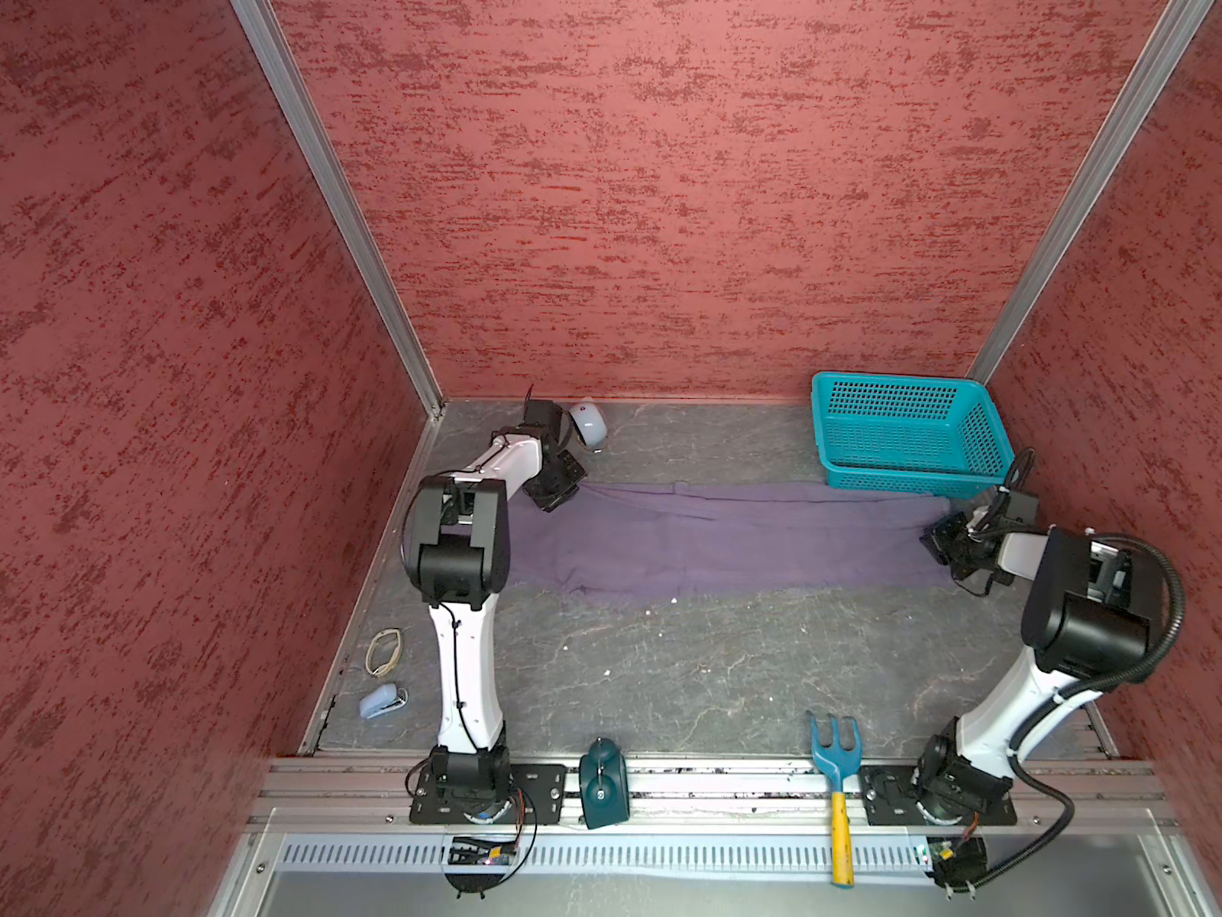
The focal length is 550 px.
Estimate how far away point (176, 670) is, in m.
0.63
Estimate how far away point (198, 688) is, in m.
0.66
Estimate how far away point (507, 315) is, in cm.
109.4
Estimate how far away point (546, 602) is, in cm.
93.8
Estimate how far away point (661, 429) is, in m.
1.20
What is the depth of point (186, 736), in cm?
64.3
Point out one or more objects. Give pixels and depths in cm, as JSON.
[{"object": "purple trousers", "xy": [606, 542], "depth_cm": 99.5}, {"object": "white egg-shaped timer", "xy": [590, 424], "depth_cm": 109.8}, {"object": "tan rubber band loop", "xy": [381, 670], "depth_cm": 84.5}]
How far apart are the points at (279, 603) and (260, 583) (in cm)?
5.3
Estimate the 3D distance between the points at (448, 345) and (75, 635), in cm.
76.1
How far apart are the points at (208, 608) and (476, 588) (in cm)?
36.1
